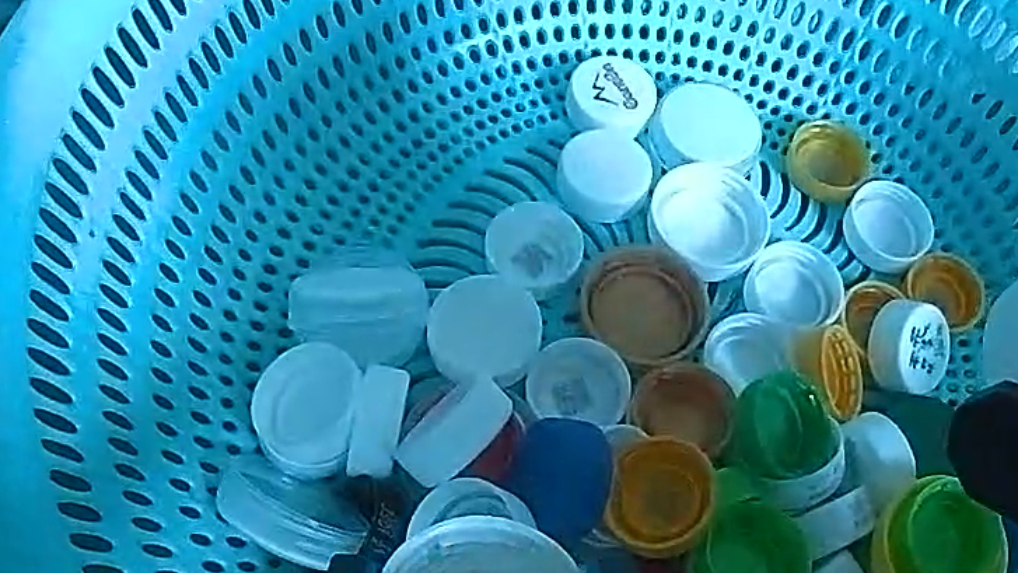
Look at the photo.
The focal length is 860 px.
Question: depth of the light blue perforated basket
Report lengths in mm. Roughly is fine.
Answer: 259mm or so.

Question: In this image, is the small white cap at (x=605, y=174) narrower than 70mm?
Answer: yes

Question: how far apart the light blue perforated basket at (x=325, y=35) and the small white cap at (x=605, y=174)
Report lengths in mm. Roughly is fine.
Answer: I'd say 102mm.

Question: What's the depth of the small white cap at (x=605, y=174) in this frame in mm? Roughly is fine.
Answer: I'd estimate 275mm.

